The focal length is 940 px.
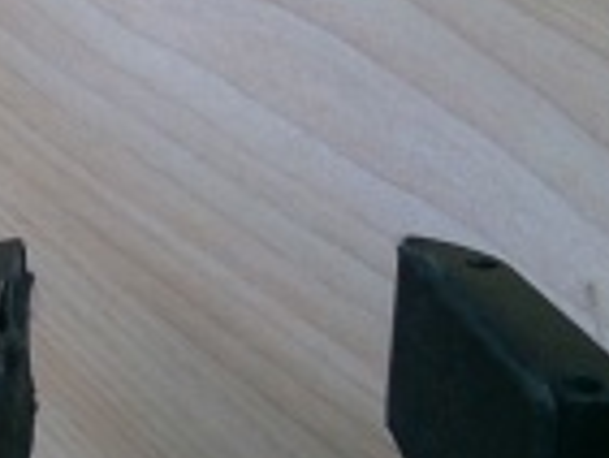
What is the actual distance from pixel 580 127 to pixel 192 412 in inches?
3.35

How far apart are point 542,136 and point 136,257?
0.07 meters

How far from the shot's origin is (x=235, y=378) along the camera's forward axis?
0.520ft

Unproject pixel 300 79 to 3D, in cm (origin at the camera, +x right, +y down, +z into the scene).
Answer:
(-0.1, -2.8, 17.7)

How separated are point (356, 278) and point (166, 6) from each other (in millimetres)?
64

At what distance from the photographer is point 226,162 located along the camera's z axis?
0.17m

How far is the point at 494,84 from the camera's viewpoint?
7.04 inches

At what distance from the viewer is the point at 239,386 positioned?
6.23 inches

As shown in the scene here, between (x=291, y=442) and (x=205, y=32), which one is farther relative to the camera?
(x=205, y=32)

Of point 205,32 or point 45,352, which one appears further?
point 205,32

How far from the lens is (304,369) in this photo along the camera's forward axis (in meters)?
0.16

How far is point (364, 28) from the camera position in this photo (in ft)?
0.59

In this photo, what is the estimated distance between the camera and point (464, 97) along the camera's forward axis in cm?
17.8

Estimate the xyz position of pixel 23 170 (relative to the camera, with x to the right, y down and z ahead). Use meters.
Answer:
(-0.052, -0.011, 0.168)

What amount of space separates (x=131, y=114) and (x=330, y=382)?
61mm

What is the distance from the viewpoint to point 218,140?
172mm

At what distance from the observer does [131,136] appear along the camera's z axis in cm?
17.2

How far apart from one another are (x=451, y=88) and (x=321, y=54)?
0.079 feet

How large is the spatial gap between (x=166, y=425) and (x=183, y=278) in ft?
0.08

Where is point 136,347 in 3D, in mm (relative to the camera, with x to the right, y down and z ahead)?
(-29, 20, 159)
